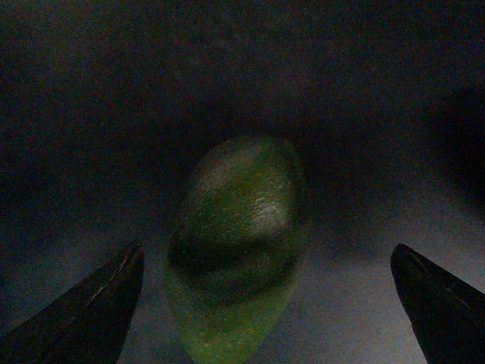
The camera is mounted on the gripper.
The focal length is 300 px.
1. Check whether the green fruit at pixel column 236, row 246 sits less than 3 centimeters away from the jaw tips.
yes
